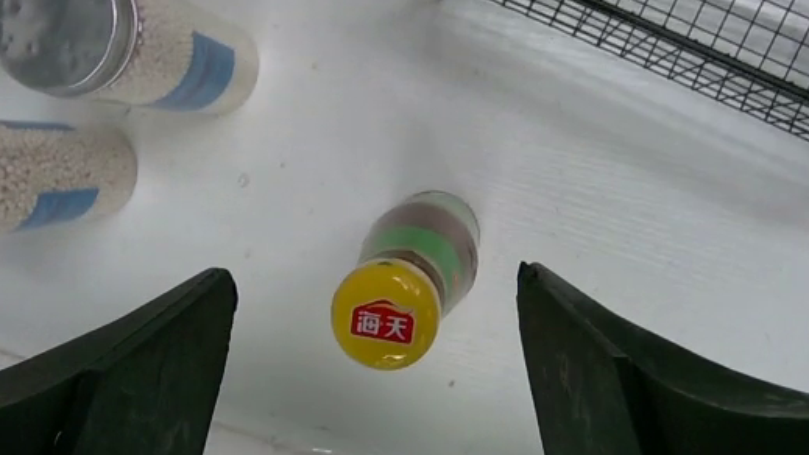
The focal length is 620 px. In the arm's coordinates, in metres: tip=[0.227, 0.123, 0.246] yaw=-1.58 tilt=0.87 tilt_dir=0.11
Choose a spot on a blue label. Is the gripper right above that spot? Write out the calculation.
Blue label: at (208, 77)
Where the gripper would land: (397, 259)
Offset right in the image ≈ -0.113 m
Offset up in the image ≈ 0.079 m
Image right, in the arm's axes = (cos(yaw), sin(yaw)) = (cos(-1.58), sin(-1.58)) = (-0.009, -1.000)
Image up, in the arm's axes = (-sin(yaw), cos(yaw)) = (1.000, -0.009)
Move = offset right × image right + offset up × image up = -0.113 × (-0.009, -1.000) + 0.079 × (1.000, -0.009) = (0.080, 0.112) m
Target = tip + move = (0.227, 0.123) + (0.080, 0.112) = (0.307, 0.235) m
Distance to move = √(0.080² + 0.112²) = 0.138 m
Lined up (within 0.02 m)? 0.138 ≥ 0.02, so no
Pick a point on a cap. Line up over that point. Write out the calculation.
Cap: at (384, 309)
Where the gripper would land: (397, 259)
Offset right in the image ≈ -0.003 m
Offset up in the image ≈ -0.015 m
Image right, in the arm's axes = (cos(yaw), sin(yaw)) = (cos(-1.58), sin(-1.58)) = (-0.009, -1.000)
Image up, in the arm's axes = (-sin(yaw), cos(yaw)) = (1.000, -0.009)
Move = offset right × image right + offset up × image up = -0.003 × (-0.009, -1.000) + (-0.015) × (1.000, -0.009) = (-0.015, 0.003) m
Target = tip + move = (0.227, 0.123) + (-0.015, 0.003) = (0.212, 0.126) m
Distance to move = √((-0.015)² + 0.003²) = 0.015 m
Lined up to begin with (within 0.02 m)? 0.015 < 0.02, so yes
